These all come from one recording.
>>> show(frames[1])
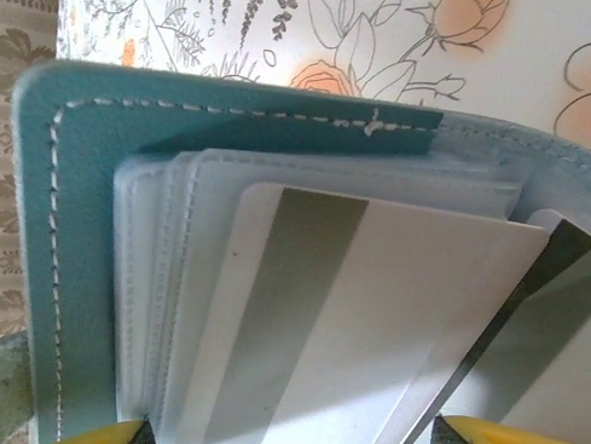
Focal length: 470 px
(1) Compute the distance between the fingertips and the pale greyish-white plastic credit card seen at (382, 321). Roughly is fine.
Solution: Something like 0.03 m.
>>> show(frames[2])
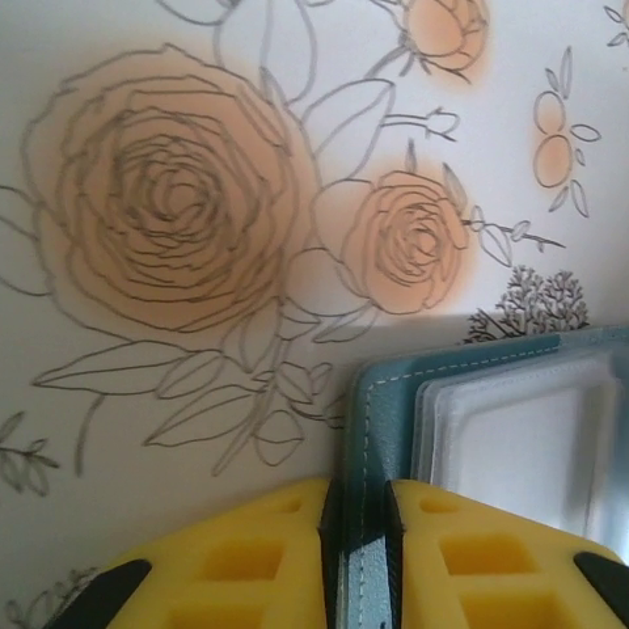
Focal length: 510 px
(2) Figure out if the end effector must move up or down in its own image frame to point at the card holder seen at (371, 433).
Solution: Move the hand up.
